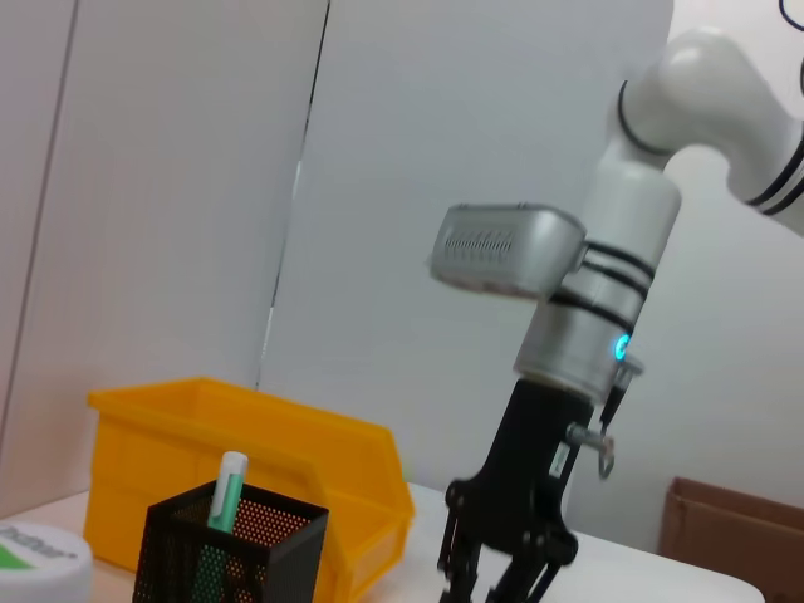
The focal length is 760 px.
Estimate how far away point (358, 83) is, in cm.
95.2
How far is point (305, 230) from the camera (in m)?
0.97
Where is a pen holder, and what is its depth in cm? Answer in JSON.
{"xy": [233, 552], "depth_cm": 36.7}
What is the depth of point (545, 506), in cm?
46.4
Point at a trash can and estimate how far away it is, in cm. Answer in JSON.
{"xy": [251, 426], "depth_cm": 64.4}
